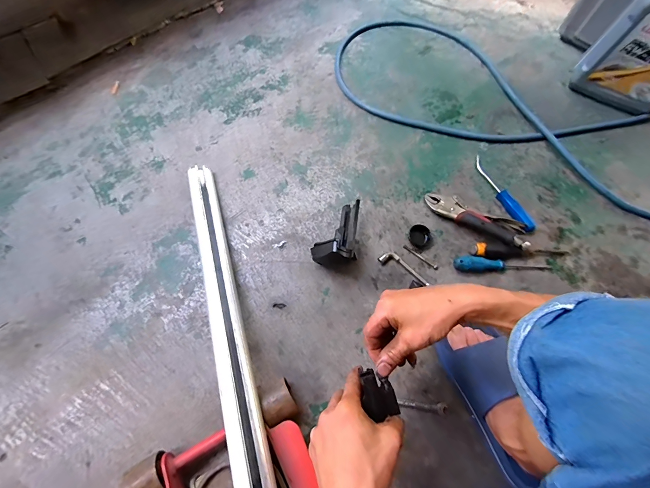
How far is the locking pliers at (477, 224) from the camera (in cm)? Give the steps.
Edges: (424, 200), (530, 243)
Real span across the view ≈ 23.8 cm
Span in pixels = √((530 - 424)² + (243 - 200)²) = 114 px
Focal length ≈ 320 px
Distance from the camera = focal length · real span / span in pixels = 320 · 23.8 / 114 = 66.8 cm
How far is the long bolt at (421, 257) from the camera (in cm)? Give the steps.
Edges: (402, 246), (438, 269)
Real span across the view ≈ 8.7 cm
Span in pixels = √((438 - 402)² + (269 - 246)²) = 43 px
Distance from the camera = focal length · real span / span in pixels = 320 · 8.7 / 43 = 64.7 cm
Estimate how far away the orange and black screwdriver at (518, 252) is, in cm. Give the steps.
Edges: (472, 248), (567, 254)
Real span across the view ≈ 19.2 cm
Span in pixels = √((567 - 472)² + (254 - 248)²) = 95 px
Distance from the camera = focal length · real span / span in pixels = 320 · 19.2 / 95 = 64.7 cm
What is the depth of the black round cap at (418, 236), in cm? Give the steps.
Edges: (419, 224), (419, 248)
Real span across the view ≈ 5.2 cm
Span in pixels = 248 - 224 = 24 px
Distance from the camera = focal length · real span / span in pixels = 320 · 5.2 / 24 = 69.3 cm
